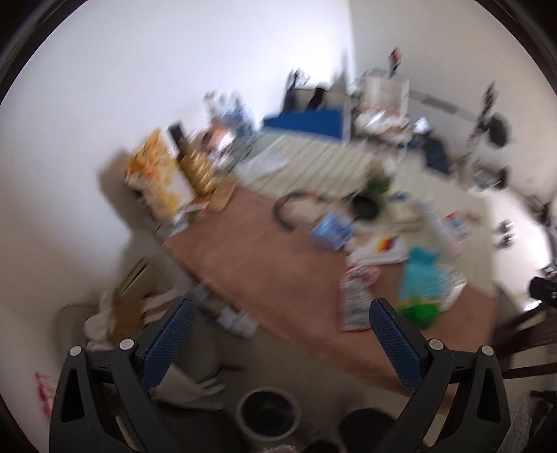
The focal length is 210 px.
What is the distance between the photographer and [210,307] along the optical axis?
1.102 meters

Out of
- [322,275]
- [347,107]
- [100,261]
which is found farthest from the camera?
[347,107]

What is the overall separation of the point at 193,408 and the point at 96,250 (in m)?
0.768

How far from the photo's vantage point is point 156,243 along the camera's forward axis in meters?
0.836

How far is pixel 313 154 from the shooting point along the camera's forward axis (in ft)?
2.515

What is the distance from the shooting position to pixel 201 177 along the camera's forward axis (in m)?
0.651

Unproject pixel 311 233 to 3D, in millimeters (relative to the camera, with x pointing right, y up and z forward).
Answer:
(86, 0, 548)

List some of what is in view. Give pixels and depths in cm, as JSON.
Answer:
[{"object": "blue packet", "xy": [331, 229], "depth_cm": 53.6}, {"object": "silver-and-red wrapper", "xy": [354, 299], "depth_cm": 41.7}, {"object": "teal-and-green packet", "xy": [421, 289], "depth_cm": 36.8}, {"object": "brown table", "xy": [251, 258], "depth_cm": 53.6}, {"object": "striped mat", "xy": [313, 163], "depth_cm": 73.3}]

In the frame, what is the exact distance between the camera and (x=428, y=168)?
134.2 cm

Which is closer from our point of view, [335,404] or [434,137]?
[335,404]

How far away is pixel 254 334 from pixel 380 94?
1950 millimetres

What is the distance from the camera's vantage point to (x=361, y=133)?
135.0cm

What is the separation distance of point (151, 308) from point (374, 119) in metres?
1.785

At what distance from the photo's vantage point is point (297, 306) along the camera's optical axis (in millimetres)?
441

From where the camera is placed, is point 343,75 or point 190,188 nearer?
point 190,188

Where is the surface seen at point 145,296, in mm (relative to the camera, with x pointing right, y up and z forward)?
(-606, -286, 805)

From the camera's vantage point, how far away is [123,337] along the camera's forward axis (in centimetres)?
50.3

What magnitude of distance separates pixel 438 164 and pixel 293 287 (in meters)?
1.716
